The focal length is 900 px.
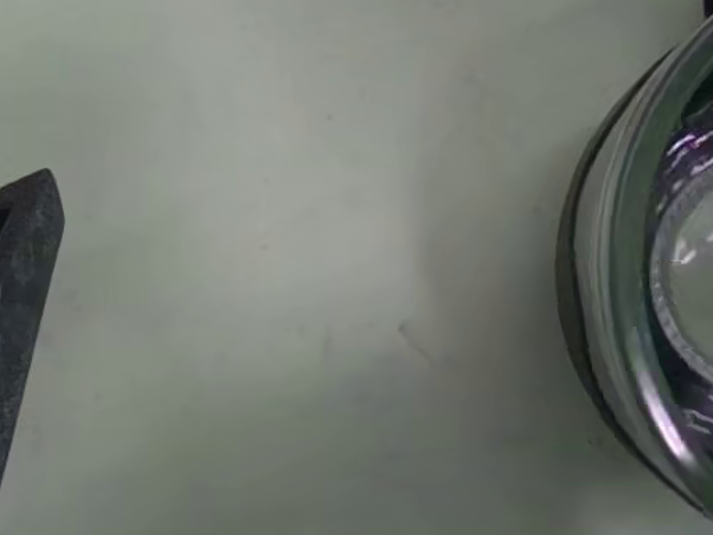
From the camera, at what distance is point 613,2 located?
0.16 meters

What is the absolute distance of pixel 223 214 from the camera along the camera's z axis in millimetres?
154

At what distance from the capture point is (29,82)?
156 mm

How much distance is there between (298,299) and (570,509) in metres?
0.06

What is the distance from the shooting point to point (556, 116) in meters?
0.15

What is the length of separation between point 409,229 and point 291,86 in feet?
0.11

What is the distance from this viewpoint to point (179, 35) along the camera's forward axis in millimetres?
157

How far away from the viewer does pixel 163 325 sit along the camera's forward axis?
152 mm

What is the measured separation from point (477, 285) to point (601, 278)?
0.153 ft

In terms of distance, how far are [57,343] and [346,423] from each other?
0.05 meters

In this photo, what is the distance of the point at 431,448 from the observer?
150 mm

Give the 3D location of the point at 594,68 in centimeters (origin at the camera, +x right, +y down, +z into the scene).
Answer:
(4.1, -3.4, 15.5)

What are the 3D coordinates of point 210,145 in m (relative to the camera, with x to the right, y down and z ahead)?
(-0.026, -0.021, 0.155)

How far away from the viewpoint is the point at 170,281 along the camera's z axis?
15.3cm

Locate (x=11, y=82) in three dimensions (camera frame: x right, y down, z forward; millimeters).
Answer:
(-62, -33, 156)

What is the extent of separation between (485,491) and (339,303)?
0.04 meters

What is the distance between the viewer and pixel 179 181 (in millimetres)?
154

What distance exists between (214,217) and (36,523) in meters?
0.06
